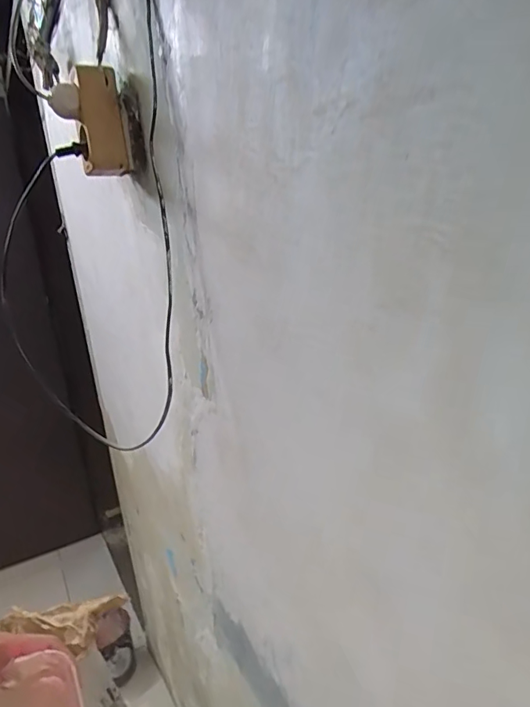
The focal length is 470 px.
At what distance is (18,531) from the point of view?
6.766ft

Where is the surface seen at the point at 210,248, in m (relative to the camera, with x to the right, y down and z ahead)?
(-0.051, -0.098, 0.433)

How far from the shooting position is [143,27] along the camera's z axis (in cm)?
43.7

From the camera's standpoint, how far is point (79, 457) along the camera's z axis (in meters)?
2.223

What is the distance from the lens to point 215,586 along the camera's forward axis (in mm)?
686

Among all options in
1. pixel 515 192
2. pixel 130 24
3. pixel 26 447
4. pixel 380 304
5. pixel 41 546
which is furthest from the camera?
pixel 26 447

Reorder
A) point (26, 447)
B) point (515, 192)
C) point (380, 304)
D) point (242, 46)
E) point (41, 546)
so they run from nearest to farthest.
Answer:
point (515, 192) → point (380, 304) → point (242, 46) → point (41, 546) → point (26, 447)

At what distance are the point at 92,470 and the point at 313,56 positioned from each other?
221.5 centimetres

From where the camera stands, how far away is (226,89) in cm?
34.5

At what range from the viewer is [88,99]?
497 millimetres

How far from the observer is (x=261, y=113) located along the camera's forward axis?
1.017ft

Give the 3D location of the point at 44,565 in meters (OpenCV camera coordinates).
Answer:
(-0.940, 0.903, 1.982)

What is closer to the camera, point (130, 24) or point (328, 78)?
point (328, 78)

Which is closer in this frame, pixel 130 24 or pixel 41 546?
pixel 130 24

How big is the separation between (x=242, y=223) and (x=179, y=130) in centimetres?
13.9

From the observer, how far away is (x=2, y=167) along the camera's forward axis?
162.5cm

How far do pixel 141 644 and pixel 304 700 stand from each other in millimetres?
1237

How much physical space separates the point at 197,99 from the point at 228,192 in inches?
3.66

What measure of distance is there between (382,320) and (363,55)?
13.3 cm

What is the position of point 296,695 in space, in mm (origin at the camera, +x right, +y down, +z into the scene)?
(34, 371, 505)

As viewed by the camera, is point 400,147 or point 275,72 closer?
point 400,147

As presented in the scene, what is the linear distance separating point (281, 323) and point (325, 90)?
0.518 feet

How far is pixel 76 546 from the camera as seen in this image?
80.20 inches
